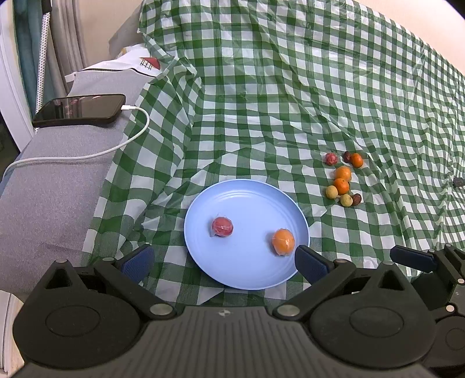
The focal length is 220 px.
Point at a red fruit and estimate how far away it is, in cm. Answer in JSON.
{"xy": [222, 227], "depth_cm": 32.4}
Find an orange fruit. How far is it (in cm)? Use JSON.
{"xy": [283, 242], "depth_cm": 31.5}
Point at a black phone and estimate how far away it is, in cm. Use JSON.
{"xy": [79, 110], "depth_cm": 25.7}
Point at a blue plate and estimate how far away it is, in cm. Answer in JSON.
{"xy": [247, 270], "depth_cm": 30.6}
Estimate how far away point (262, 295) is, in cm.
28.3
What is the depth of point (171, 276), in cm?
28.3
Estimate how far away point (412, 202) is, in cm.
42.3
